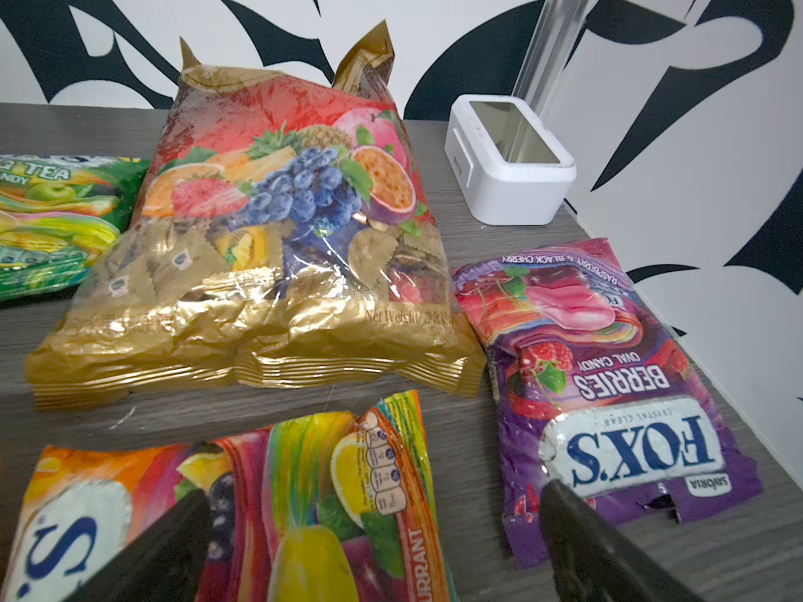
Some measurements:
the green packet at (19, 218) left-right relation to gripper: left
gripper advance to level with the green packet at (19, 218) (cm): 12.2
